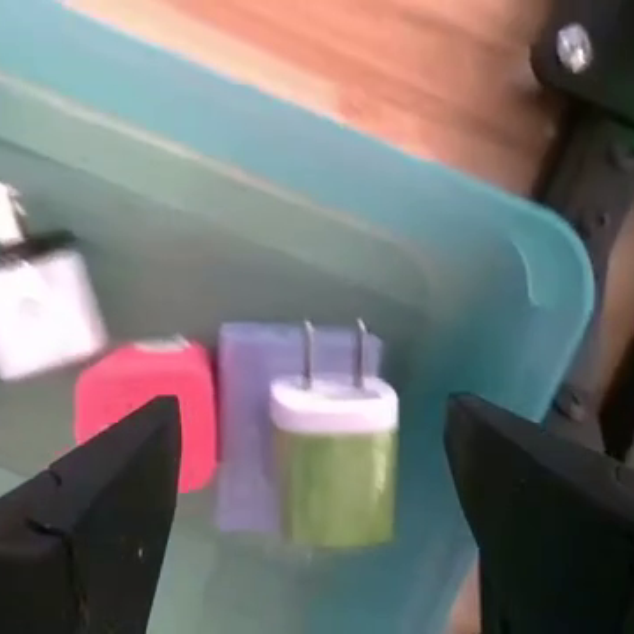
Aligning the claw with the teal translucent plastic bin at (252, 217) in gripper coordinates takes 0.02 meters to the left and 0.02 meters up.
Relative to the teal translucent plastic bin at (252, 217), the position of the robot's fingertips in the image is lower.
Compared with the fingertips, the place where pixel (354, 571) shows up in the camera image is lower.
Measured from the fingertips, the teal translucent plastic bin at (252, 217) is 0.09 meters away.
